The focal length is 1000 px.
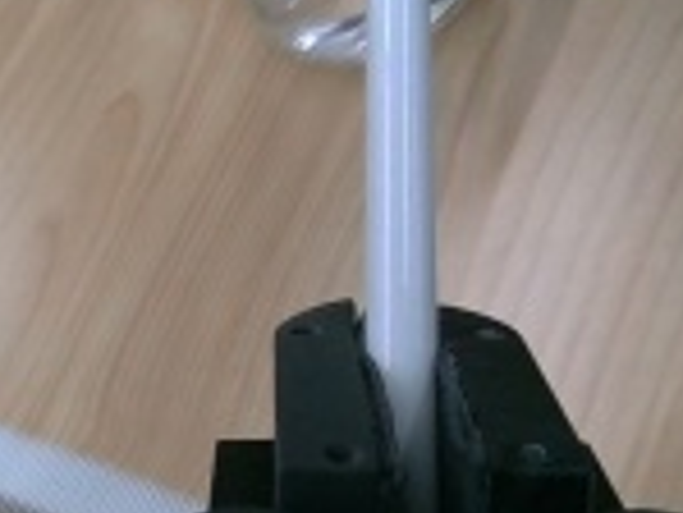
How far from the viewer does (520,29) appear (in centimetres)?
25.3

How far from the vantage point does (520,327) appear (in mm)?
211

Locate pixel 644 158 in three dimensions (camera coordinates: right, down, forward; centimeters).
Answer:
(6.6, -2.1, 22.4)

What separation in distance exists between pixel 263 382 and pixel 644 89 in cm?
11.0

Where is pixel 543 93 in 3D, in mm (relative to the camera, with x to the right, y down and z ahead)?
(47, -38, 240)

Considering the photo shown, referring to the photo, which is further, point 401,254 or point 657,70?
point 657,70

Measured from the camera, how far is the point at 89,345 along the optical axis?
0.24m

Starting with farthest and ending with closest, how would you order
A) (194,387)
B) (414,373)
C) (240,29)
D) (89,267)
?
1. (240,29)
2. (89,267)
3. (194,387)
4. (414,373)

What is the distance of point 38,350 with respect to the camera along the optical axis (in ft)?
0.80

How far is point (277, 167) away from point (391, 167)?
0.506 ft

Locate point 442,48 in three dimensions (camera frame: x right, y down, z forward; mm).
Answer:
(25, -52, 256)

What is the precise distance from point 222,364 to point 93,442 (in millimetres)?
35

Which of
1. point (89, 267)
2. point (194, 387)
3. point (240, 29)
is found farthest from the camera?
point (240, 29)

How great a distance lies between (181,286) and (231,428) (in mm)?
41

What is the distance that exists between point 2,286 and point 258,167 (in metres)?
0.07

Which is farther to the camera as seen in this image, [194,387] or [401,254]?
[194,387]

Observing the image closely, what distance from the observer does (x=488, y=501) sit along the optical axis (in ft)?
0.25

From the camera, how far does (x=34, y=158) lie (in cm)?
27.8

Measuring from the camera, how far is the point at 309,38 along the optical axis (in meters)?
0.26

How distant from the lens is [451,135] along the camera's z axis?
24.2 centimetres

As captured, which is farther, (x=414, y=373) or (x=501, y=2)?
(x=501, y=2)

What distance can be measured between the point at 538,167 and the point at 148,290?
9.7 cm

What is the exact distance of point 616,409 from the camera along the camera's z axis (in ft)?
0.64
